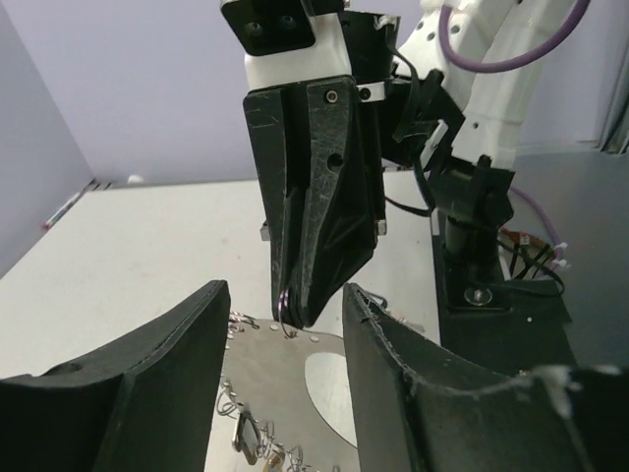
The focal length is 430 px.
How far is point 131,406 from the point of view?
0.063 m

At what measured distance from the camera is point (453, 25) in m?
0.351

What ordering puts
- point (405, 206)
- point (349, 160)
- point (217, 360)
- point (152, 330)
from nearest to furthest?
point (152, 330), point (217, 360), point (349, 160), point (405, 206)

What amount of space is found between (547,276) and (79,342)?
60.2 centimetres

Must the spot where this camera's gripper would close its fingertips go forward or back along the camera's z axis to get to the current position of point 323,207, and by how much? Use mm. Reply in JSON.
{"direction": "forward", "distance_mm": 58}

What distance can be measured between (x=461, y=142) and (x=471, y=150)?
1.5 centimetres

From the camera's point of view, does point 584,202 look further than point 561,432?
Yes

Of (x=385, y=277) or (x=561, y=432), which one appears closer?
(x=561, y=432)

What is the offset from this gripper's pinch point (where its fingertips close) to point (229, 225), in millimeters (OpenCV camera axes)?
(-133, -36, 564)

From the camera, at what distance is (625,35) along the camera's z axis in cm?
62.2

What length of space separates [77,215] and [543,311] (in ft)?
2.676

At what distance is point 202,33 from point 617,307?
0.730 meters

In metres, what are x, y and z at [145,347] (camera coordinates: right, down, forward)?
(-0.034, 0.023, 0.084)

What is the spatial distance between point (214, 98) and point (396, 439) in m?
0.824

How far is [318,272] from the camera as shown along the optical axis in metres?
0.201

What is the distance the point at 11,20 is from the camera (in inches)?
30.11

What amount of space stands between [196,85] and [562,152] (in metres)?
0.661

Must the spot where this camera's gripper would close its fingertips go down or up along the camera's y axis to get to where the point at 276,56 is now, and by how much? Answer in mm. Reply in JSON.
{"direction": "up", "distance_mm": 115}

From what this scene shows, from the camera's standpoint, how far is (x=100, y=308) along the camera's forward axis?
59.8cm

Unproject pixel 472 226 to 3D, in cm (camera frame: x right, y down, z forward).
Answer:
(18.1, -1.1, 49.6)

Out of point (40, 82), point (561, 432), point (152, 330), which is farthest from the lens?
point (40, 82)

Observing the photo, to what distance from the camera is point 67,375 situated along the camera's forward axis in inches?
2.53

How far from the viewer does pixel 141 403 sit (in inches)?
2.65

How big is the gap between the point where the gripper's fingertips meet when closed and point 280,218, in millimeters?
67

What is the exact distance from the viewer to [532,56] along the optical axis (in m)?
0.398

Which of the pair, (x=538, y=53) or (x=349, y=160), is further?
(x=538, y=53)

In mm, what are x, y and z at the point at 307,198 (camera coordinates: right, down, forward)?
(-4, -19, 211)
